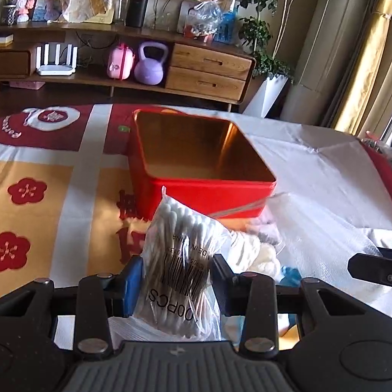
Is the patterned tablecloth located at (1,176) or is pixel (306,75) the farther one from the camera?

pixel (306,75)

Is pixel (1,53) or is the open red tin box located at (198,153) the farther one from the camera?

pixel (1,53)

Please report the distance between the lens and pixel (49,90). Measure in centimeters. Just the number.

162.8

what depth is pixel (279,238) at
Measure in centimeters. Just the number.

37.3

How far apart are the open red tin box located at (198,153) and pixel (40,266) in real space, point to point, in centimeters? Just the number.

33.8

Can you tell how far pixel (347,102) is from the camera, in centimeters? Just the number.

158.6

